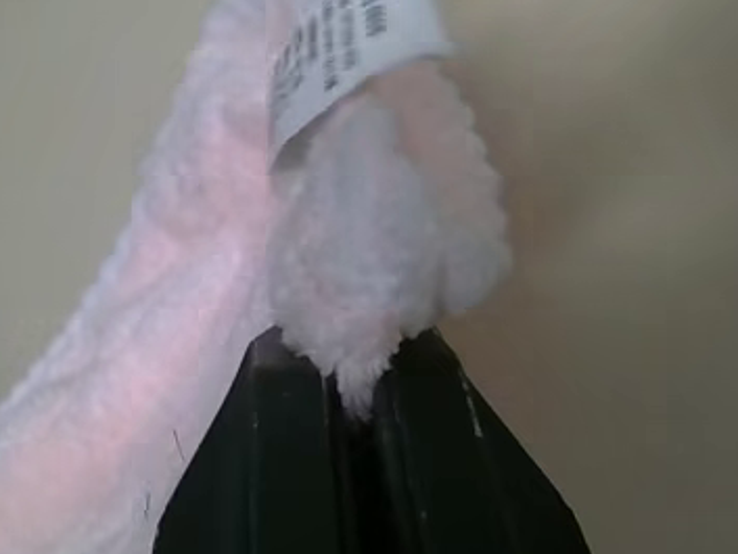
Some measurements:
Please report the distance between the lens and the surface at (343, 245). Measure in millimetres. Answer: It's 77 mm away.
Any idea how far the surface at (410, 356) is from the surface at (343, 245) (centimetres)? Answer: Estimated: 1.2 cm.
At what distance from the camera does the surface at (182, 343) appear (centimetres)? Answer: I'd estimate 14.4 cm.
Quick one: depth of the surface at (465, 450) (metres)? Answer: Maybe 0.068 m.
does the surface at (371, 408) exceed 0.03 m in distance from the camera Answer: Yes
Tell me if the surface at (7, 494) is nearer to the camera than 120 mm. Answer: No
